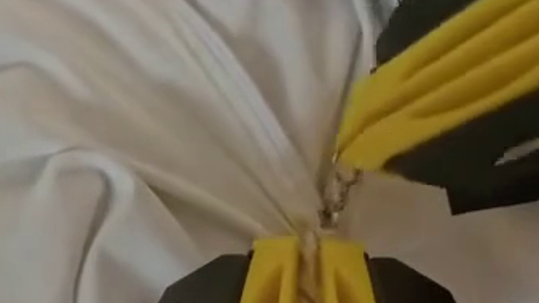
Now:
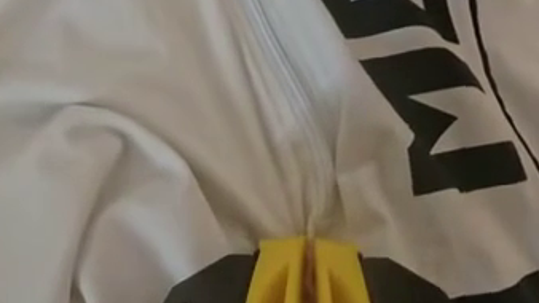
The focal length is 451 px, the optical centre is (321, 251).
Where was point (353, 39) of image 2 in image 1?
moved
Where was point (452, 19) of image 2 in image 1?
moved
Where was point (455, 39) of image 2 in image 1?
moved
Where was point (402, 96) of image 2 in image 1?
moved
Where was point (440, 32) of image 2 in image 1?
moved
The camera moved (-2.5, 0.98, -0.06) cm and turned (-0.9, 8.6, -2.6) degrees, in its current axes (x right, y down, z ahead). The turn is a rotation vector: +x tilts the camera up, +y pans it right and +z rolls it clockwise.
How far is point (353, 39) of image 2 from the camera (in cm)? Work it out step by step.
Match in image 1: it moved, so can't triangulate
Depth by eye ≈ 19.5 cm
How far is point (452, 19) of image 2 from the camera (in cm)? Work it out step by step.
Match in image 1: it moved, so can't triangulate
Depth by eye ≈ 22.5 cm
